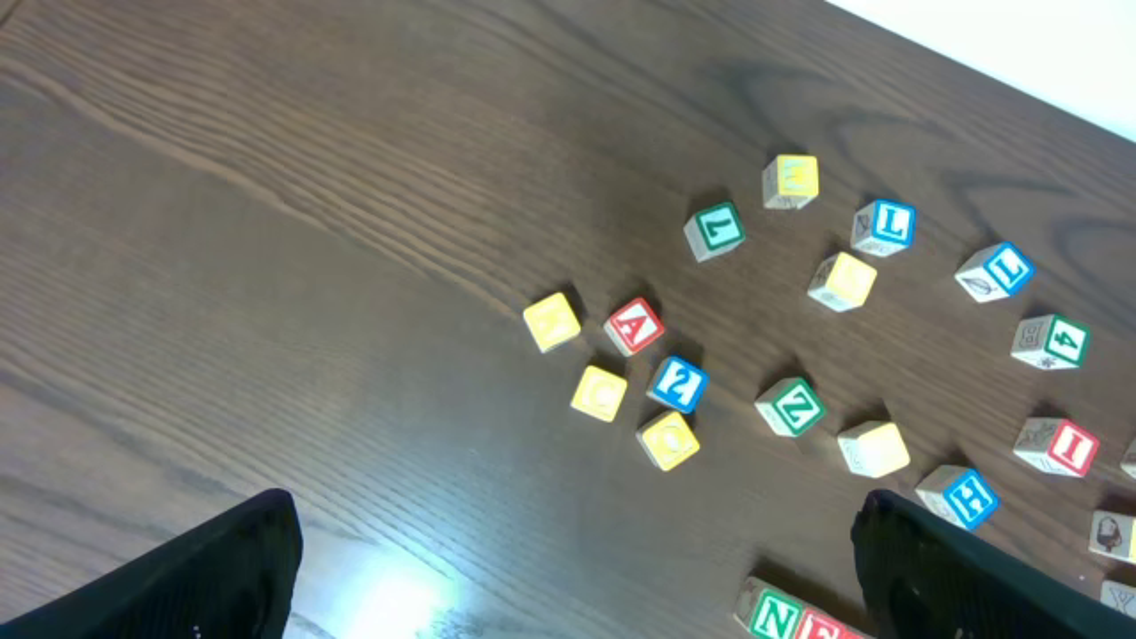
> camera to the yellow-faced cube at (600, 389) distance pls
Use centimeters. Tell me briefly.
Roughly 38.7 cm from the viewpoint.
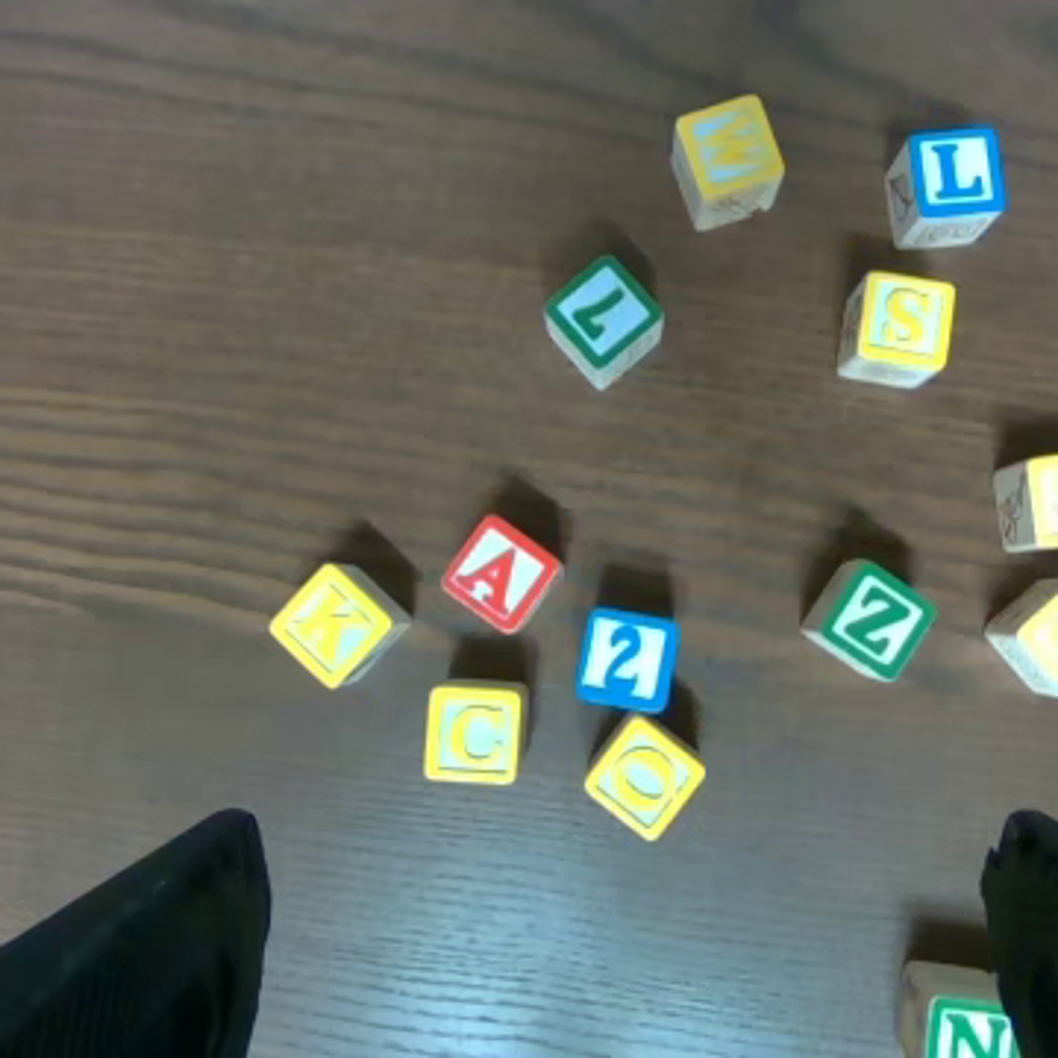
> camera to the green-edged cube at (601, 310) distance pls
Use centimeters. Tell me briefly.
Roughly 31.9 cm from the viewpoint.
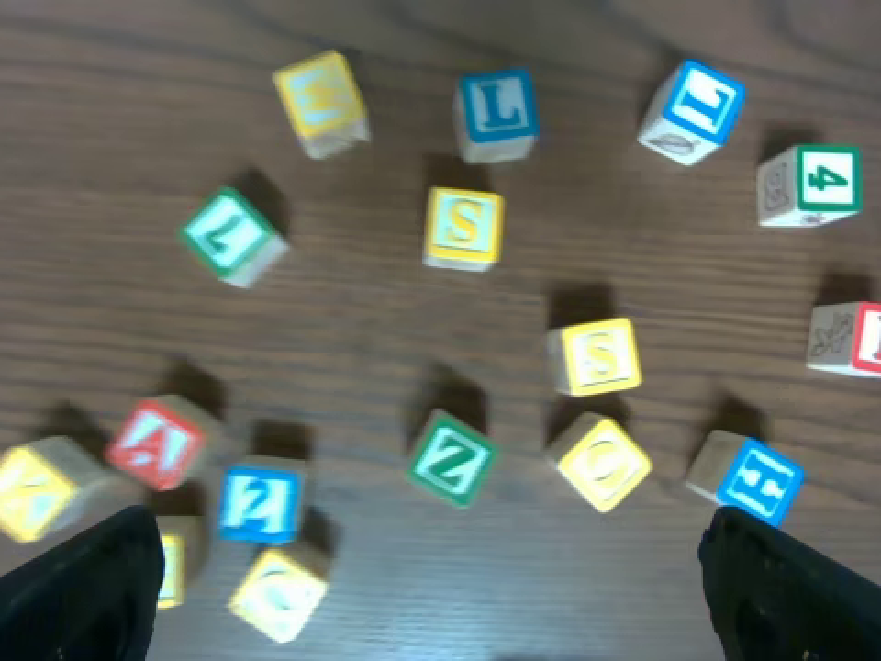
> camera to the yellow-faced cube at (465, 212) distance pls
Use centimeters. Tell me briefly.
Roughly 25.7 cm from the viewpoint.
